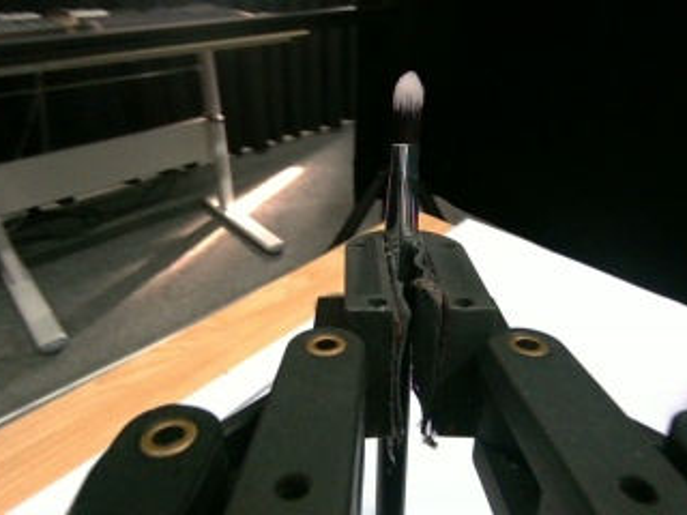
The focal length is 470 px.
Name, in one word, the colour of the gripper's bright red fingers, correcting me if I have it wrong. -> Black
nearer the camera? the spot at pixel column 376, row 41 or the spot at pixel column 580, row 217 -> The spot at pixel column 580, row 217
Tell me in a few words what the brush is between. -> The gripper's two jaws.
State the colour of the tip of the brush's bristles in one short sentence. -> The tip of the bristles is white.
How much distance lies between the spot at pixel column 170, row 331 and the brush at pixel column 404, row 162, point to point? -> 1.34 m
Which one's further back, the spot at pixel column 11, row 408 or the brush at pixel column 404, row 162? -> The spot at pixel column 11, row 408
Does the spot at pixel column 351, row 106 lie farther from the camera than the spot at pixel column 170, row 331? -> Yep
